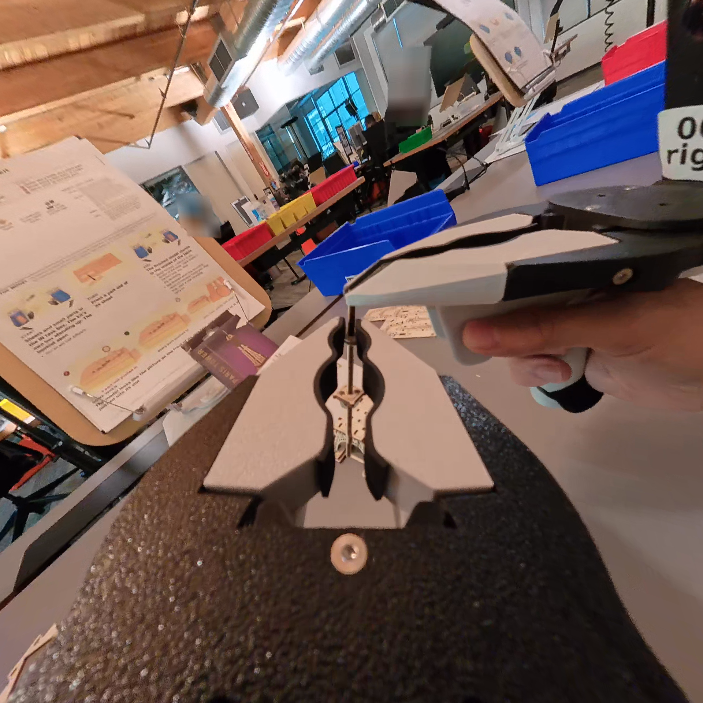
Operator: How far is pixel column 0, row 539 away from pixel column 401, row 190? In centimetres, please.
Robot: 442 cm
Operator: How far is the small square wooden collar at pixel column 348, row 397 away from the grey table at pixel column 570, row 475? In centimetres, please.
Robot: 17 cm
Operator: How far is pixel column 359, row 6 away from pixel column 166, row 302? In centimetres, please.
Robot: 725 cm
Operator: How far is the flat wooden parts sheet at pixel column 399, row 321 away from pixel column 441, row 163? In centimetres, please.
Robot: 354 cm
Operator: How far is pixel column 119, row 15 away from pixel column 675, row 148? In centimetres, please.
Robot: 523 cm
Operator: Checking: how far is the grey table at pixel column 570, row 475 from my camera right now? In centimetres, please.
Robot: 21 cm
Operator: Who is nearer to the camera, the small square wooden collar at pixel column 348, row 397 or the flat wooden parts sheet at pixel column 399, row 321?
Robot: The small square wooden collar
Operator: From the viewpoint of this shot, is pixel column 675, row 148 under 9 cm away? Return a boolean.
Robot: False
